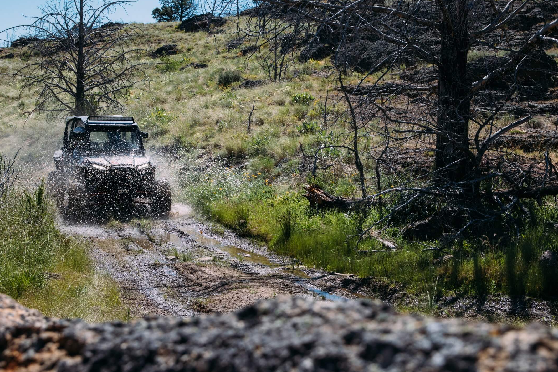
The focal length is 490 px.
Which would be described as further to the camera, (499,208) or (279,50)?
(279,50)

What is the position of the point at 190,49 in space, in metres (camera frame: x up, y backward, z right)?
(12.58, -44.45, -8.18)

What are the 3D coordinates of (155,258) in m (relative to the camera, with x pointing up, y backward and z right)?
(-1.14, -7.60, -1.94)

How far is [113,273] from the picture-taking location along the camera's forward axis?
6724mm

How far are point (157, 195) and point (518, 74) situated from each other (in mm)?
12676

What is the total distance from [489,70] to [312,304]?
31.4 ft

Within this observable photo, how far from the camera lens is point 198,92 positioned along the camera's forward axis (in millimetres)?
29225

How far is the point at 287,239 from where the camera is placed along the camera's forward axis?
868 centimetres

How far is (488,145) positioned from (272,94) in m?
18.7

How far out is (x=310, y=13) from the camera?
715cm

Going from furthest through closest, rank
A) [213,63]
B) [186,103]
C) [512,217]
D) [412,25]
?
[213,63]
[186,103]
[412,25]
[512,217]

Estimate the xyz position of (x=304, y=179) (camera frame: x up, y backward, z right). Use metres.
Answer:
(0.18, -12.40, 0.65)

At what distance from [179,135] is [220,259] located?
13515 mm

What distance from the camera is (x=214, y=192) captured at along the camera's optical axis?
1228 centimetres

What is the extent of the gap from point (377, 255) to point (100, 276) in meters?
3.86

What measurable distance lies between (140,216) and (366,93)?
6932 millimetres

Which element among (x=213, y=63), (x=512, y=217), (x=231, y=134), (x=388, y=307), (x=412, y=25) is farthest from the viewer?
(x=213, y=63)

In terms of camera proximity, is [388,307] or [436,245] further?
[436,245]

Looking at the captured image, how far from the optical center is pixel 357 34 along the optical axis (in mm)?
7038

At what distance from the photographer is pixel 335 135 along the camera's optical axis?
558 inches

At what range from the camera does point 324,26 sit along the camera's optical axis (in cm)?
689

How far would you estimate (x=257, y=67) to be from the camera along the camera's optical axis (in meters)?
31.9

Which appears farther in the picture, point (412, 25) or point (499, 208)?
point (412, 25)
